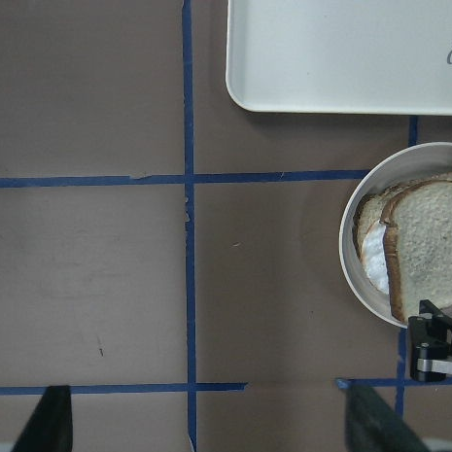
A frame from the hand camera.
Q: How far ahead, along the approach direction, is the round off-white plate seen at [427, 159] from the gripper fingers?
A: 12.8in
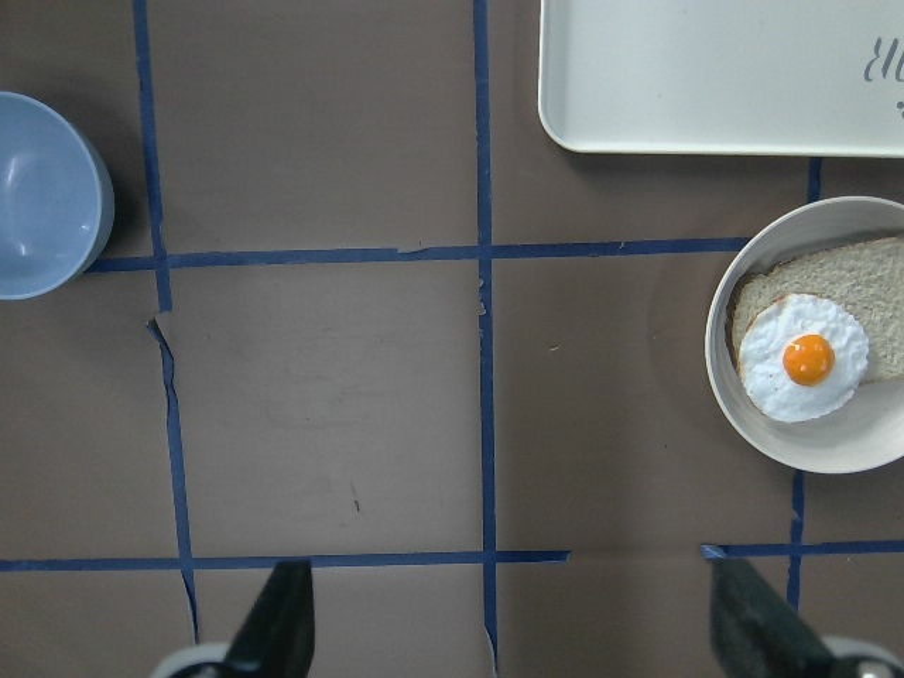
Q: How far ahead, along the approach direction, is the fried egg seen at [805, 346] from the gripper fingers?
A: 11.9in
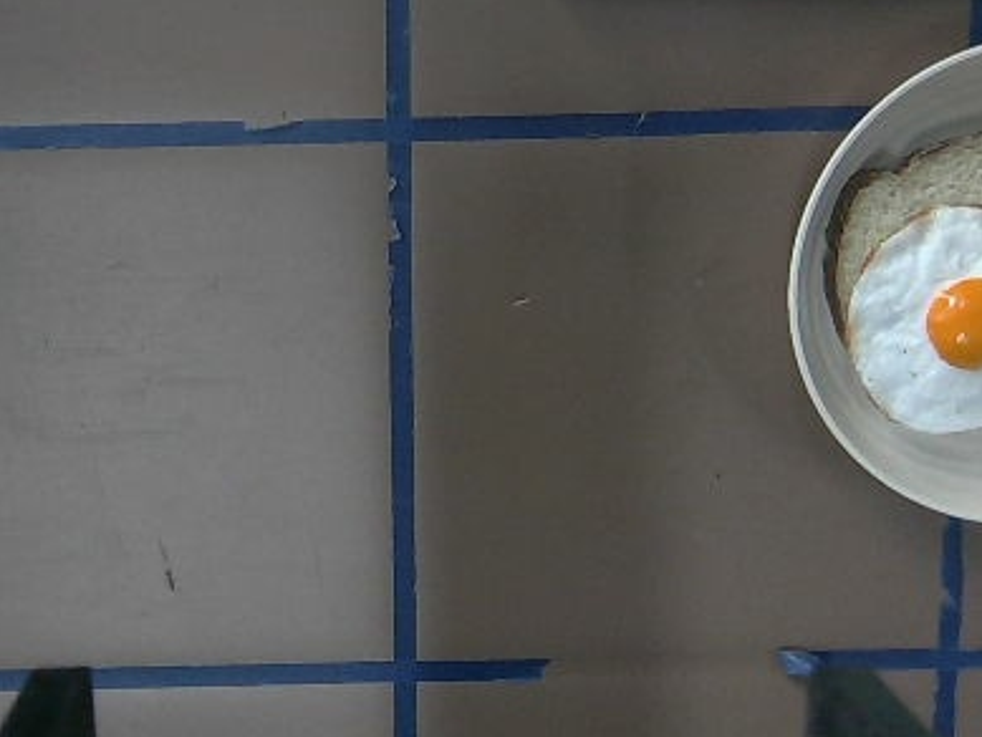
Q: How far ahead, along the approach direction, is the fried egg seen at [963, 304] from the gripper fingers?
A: 12.1in
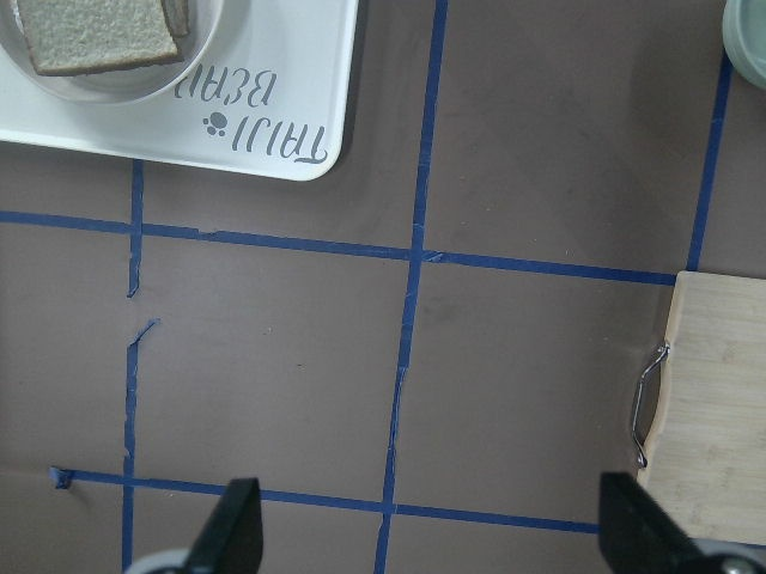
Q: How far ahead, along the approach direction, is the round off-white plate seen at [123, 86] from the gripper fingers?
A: 13.0in
